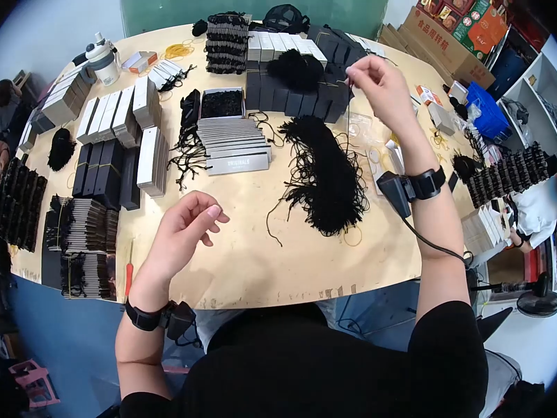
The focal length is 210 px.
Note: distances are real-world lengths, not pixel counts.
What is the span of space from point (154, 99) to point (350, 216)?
512mm

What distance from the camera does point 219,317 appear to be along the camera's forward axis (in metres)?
0.46

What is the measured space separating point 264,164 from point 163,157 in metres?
0.21

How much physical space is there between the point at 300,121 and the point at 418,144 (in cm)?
33.1

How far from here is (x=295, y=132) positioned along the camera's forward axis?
48.1 cm

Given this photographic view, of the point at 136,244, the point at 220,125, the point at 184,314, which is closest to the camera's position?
the point at 184,314

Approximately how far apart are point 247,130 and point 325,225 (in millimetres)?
254

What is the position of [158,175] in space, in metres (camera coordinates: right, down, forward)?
(-0.228, -0.064, 0.357)

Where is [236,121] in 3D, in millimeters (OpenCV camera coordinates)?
(-92, -190, 434)

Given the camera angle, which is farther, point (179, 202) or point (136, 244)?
point (136, 244)

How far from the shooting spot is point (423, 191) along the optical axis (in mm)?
240

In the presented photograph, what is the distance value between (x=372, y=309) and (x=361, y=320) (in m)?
0.10

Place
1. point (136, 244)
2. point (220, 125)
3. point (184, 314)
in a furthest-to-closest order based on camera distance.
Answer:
point (220, 125)
point (136, 244)
point (184, 314)

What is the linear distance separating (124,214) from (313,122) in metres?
0.49

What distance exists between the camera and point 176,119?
44.9 cm

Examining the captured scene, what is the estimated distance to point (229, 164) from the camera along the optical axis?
418 millimetres

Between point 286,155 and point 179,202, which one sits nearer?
point 179,202

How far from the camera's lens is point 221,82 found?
0.51 meters

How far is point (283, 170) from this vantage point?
1.450 feet

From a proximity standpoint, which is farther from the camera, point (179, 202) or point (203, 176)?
point (203, 176)

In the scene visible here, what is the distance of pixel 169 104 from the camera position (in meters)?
0.47

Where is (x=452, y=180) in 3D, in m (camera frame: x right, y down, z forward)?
(0.580, -0.092, 0.535)

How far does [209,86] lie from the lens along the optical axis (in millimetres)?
502
